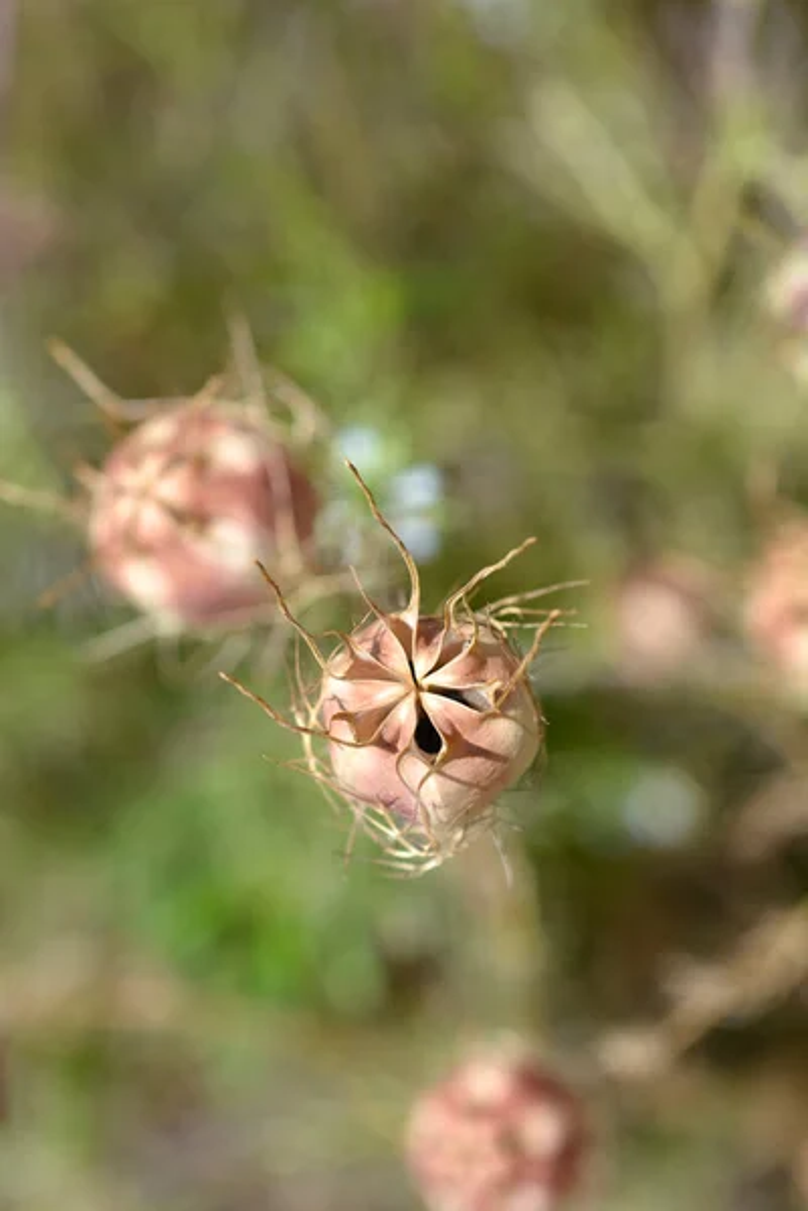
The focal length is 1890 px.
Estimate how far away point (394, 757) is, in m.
0.192
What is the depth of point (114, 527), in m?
0.250
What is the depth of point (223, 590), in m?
0.251
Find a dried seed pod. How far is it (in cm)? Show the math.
Position in the image: (425, 717)
Edge pixels: (396, 866), (485, 568)
Size in the image = sqrt((485 - 396)^2 + (866 - 568)^2) = 311 px
True size: about 3.2 cm
Depth = focal length * true size / size in the image = 1890 * 3.2 / 311 = 19.4 cm
